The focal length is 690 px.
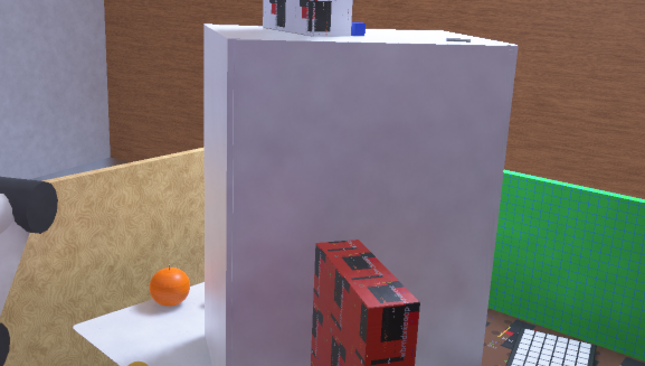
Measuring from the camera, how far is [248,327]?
0.94 metres

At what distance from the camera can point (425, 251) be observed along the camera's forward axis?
98.6cm

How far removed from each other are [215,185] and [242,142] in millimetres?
143

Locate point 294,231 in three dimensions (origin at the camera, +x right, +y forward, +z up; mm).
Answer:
(-37, 920, -64)

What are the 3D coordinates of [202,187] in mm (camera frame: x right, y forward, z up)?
(-270, 1563, -10)

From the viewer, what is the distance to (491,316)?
4.274 feet

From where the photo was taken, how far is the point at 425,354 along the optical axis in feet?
3.40

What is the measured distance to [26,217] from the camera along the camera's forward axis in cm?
81.4

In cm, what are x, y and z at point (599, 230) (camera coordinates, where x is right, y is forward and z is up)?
(48.7, 120.0, -8.3)

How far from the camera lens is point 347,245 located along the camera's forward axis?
83.5 cm

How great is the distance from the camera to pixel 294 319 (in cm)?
95.8

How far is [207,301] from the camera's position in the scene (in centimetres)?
113.8

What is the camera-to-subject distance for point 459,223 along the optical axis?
98.9 cm

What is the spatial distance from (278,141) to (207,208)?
26.3 centimetres
